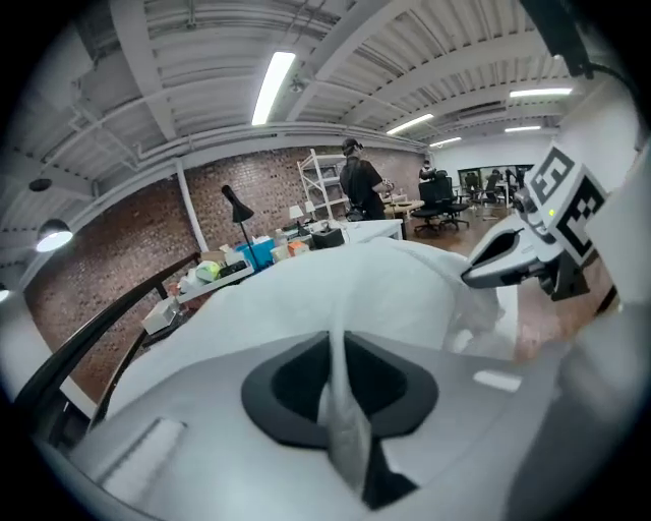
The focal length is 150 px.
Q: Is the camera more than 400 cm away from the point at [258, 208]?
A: Nope.
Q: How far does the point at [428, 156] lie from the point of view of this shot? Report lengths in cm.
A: 507.7
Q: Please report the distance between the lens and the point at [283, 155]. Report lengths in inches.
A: 105.1
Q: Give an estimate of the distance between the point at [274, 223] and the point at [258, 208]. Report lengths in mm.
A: 398
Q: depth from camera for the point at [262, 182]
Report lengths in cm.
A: 256.1
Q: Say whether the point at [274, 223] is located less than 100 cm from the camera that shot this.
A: Nope.
